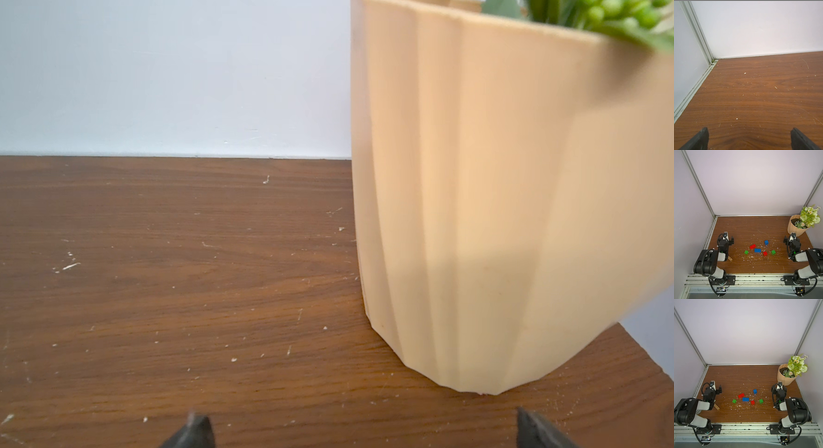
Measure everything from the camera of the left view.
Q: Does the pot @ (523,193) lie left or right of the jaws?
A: right
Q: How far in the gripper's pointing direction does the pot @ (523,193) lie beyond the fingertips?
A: 0.031 metres
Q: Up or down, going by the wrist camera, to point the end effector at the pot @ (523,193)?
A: up
